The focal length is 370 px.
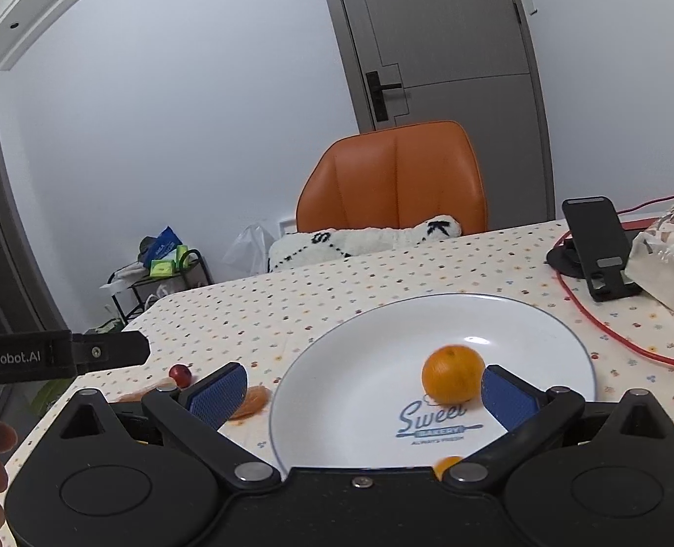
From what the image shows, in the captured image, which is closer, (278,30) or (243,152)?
(278,30)

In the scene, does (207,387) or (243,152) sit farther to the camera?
(243,152)

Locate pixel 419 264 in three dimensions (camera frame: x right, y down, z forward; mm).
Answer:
(105, -12, 461)

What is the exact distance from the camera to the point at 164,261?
5.947 feet

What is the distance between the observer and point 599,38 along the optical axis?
2.475 feet

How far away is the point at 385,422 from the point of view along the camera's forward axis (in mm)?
232

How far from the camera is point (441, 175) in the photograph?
0.721 metres

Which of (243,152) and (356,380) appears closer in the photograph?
(356,380)

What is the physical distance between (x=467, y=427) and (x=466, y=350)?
0.164 ft

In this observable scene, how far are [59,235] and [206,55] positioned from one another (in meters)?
1.662

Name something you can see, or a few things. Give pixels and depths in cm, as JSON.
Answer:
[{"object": "white plate", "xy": [352, 343], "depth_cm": 28.9}, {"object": "orange", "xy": [451, 373], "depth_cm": 21.3}]

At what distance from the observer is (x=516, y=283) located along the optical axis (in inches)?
13.81

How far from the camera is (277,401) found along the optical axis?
23.0 cm

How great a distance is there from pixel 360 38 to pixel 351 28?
0.211ft

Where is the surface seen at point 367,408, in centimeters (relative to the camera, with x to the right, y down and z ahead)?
(2.1, 9.6, 24.8)

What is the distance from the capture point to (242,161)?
5.657 feet

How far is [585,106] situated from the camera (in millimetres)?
1009

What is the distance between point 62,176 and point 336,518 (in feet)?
8.845
